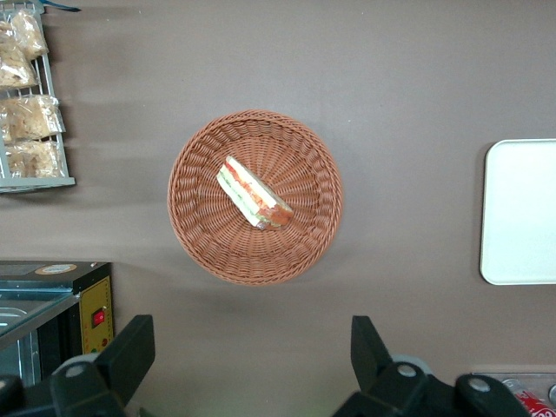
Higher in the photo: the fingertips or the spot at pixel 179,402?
the fingertips
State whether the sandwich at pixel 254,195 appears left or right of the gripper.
left
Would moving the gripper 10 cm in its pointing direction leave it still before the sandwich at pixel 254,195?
yes
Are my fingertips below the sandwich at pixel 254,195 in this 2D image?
yes
